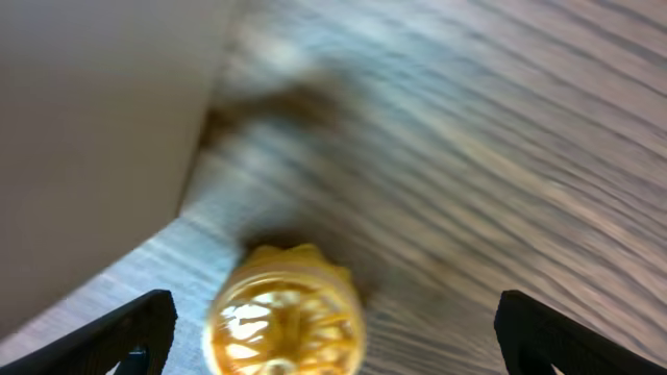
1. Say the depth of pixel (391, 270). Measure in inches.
5.0 in.
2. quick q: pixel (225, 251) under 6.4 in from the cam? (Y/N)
Y.
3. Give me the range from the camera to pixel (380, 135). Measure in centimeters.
11.8 cm.
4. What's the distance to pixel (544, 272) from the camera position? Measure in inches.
5.1 in.
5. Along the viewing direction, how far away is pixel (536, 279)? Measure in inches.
5.1 in.
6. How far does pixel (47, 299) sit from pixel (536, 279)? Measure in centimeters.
15.0 cm.
